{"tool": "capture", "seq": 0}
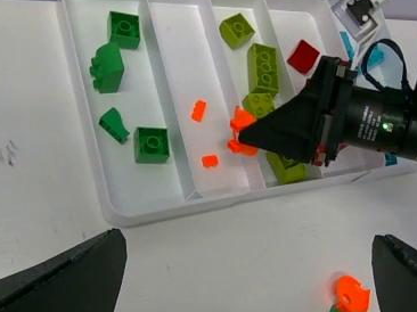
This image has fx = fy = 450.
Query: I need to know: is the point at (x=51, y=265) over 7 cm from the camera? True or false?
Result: true
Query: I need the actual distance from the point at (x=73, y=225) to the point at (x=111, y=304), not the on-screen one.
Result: 31 cm
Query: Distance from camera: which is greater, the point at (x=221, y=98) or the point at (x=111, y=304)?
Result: the point at (x=221, y=98)
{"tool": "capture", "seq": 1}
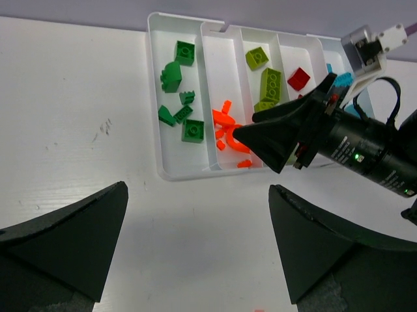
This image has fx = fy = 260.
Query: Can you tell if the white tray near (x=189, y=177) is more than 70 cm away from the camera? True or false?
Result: false
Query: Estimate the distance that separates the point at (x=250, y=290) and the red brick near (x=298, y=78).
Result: 40 cm
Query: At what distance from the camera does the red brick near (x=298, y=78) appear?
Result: 50 cm
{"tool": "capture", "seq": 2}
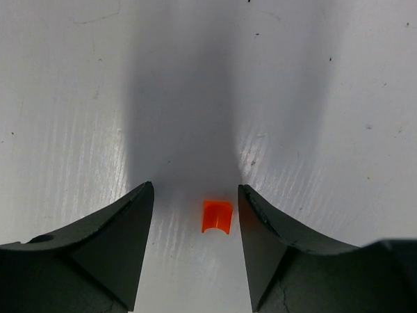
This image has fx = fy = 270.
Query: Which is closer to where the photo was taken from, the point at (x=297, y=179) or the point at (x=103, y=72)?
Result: the point at (x=103, y=72)
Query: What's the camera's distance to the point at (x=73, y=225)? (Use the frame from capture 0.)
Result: 44 cm
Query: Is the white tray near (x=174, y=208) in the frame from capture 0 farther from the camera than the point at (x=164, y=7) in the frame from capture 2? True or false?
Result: true
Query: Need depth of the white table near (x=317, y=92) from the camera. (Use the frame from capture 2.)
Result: 14 cm
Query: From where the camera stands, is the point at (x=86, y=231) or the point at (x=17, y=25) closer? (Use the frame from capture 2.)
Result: the point at (x=86, y=231)
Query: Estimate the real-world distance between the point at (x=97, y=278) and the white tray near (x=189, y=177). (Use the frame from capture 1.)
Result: 29 cm
